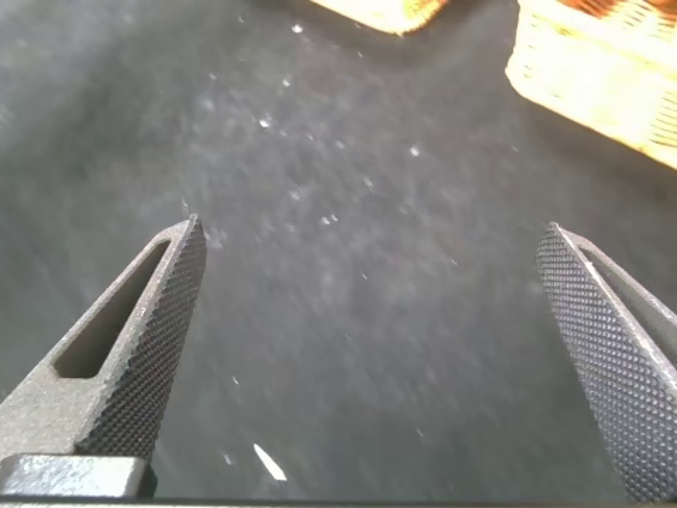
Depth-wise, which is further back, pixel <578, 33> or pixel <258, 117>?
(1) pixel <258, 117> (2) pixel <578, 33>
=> 1
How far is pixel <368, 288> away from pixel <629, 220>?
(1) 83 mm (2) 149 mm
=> 2
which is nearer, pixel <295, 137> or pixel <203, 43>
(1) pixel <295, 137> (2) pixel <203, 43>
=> 1
